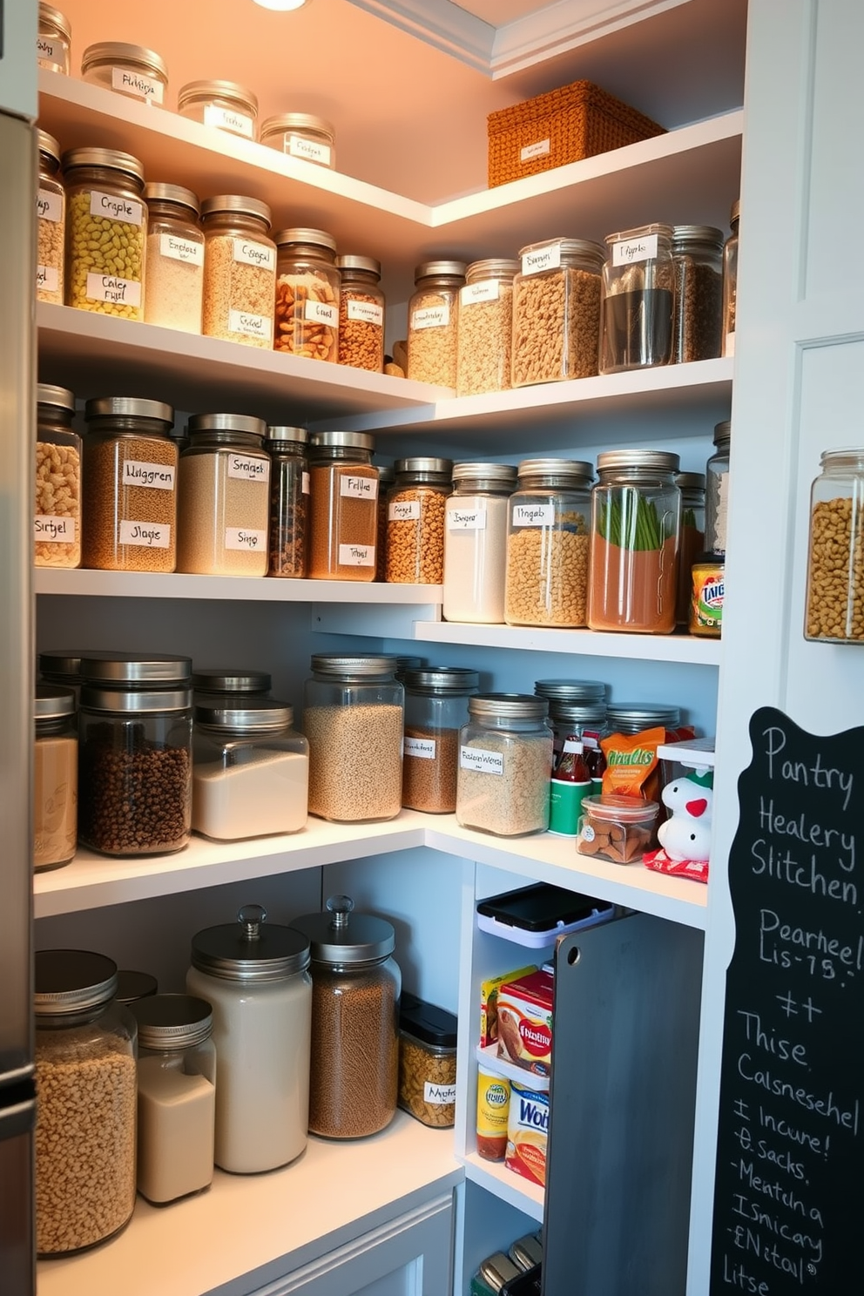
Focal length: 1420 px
Straight-line distance, the jar of oats at pixel x=239, y=270 to the orange woven basket at pixel x=561, y=131: 0.4 metres.
